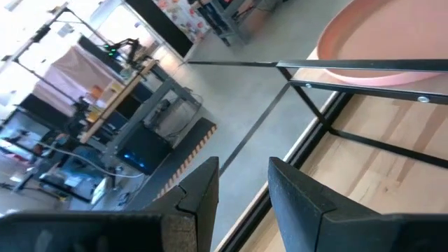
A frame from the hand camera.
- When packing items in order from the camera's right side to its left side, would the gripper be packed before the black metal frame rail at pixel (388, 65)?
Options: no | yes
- no
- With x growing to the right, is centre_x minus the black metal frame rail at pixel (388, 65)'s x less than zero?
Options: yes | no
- yes
